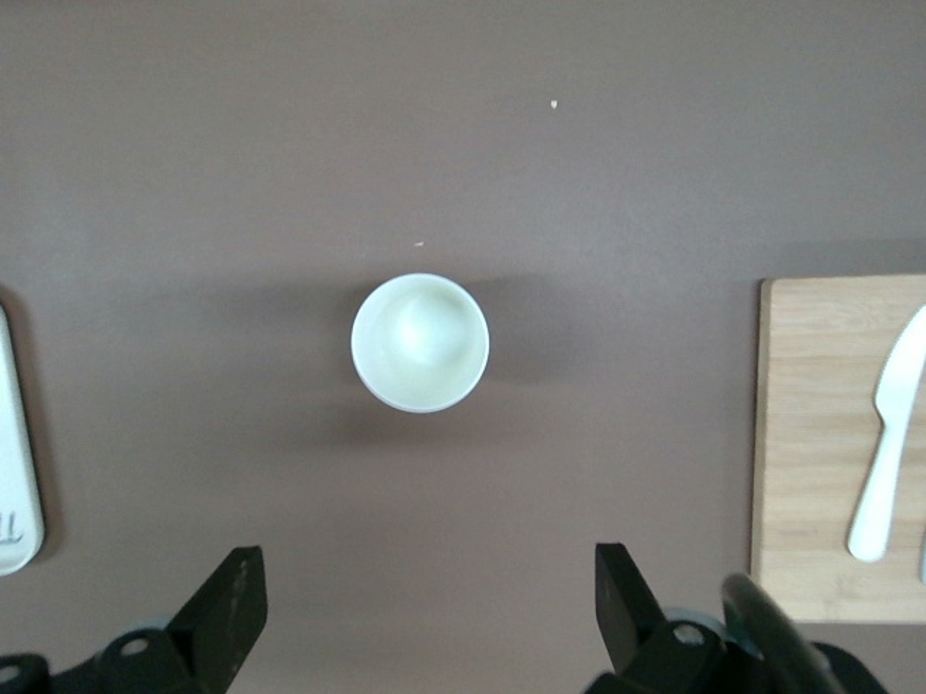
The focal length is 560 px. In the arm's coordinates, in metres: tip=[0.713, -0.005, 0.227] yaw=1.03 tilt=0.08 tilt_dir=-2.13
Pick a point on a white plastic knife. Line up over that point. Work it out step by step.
White plastic knife: at (886, 463)
Spot straight below the gripper: (472, 396)
Error right in the picture: about 0.271 m
Error up in the picture: about -0.042 m
Picture right, in the arm's axes = (cos(yaw), sin(yaw)) = (cos(1.03), sin(1.03)) = (0.515, 0.857)
Picture up, in the arm's axes = (-sin(yaw), cos(yaw)) = (-0.857, 0.515)
Move = error right * picture right + error up * picture up = 0.271 * (0.515, 0.857) + (-0.042) * (-0.857, 0.515) = (0.176, 0.211) m
New position = tip + move = (0.713, -0.005) + (0.176, 0.211) = (0.889, 0.206) m
Length of the move = sqrt(0.176^2 + 0.211^2) = 0.275 m
Lined up before moving (within 0.02 m)? 0.275 >= 0.02, so no
